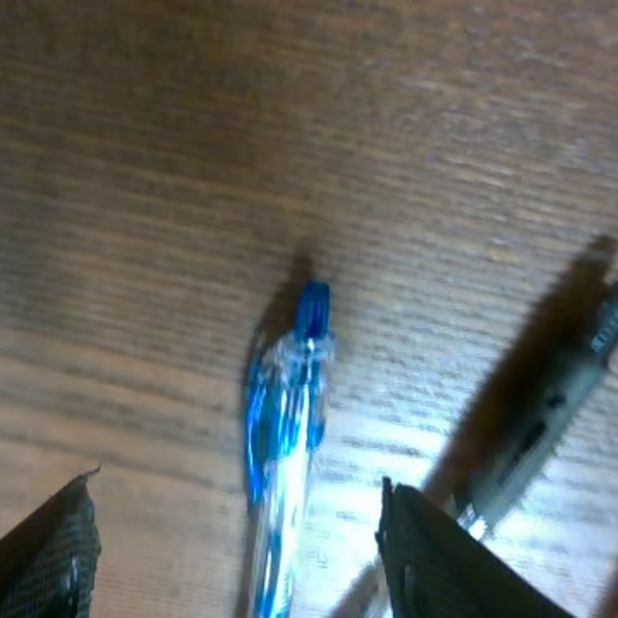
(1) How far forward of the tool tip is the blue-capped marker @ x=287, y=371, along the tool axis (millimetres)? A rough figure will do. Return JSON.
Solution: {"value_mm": 25}
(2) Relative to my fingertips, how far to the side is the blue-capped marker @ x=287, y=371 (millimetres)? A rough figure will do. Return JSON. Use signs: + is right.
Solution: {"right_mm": 9}
